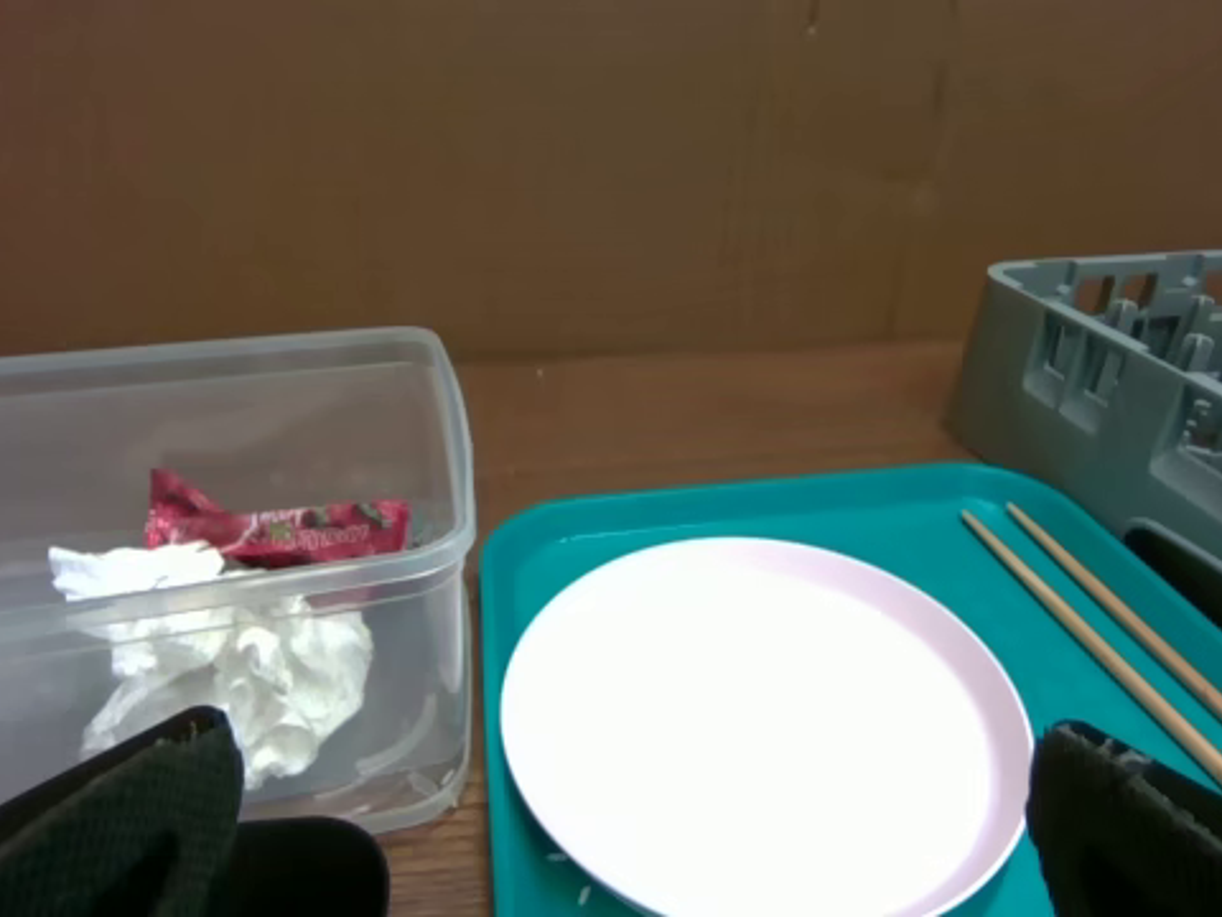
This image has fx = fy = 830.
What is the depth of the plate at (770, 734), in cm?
28.7
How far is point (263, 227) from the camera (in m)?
0.545
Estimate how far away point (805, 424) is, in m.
0.534
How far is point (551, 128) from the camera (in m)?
0.541
